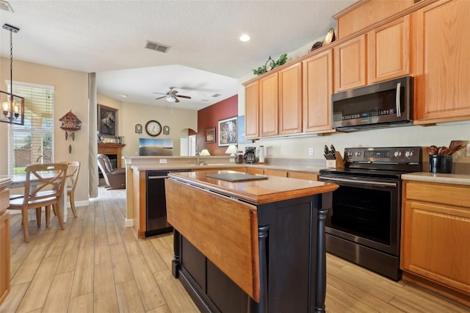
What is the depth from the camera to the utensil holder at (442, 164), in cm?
185.7
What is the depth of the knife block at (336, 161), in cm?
264.8
